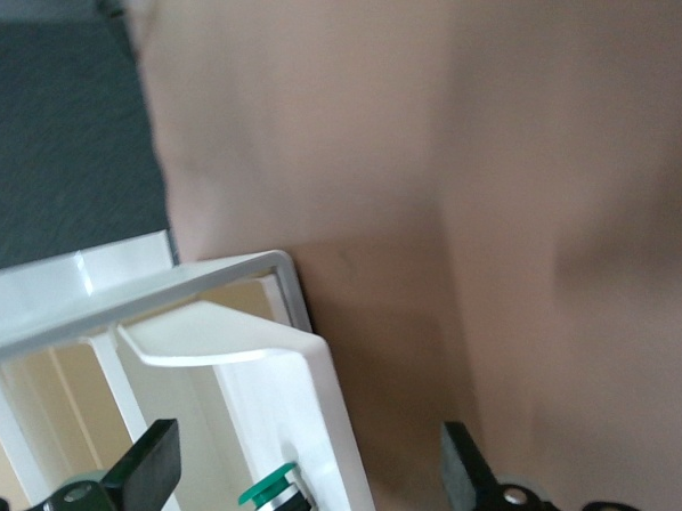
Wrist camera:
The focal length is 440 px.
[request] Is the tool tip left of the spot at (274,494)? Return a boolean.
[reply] false
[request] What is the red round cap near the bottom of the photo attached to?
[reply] The round cap is green, not red.
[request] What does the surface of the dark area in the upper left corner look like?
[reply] It has a fine, slightly grainy texture, like fabric or carpet.
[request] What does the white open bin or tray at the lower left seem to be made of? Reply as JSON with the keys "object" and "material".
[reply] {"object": "white open bin or tray", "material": "plastic"}
